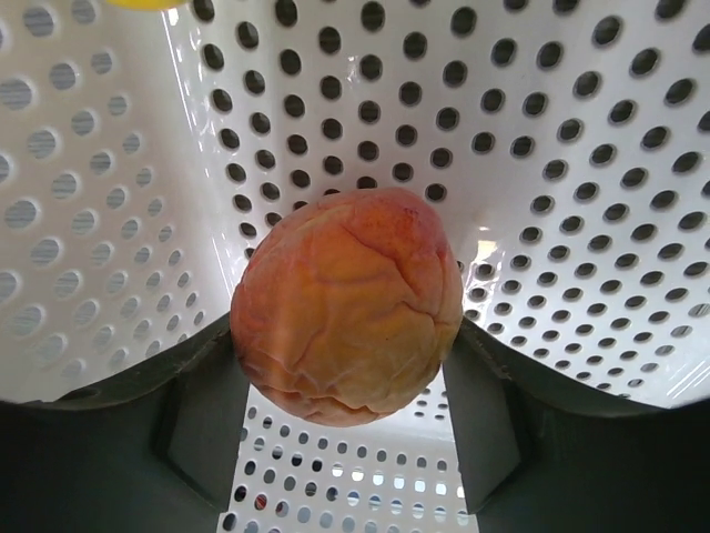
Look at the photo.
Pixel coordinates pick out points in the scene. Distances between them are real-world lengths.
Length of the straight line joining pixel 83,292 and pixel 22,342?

0.7 inches

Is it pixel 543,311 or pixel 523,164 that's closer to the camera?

Pixel 523,164

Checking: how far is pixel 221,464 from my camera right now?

4.2 inches

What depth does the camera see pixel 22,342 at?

4.1 inches

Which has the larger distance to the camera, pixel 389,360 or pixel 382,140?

Pixel 382,140

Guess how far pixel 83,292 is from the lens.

4.7 inches

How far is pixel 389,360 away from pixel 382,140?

2.5 inches

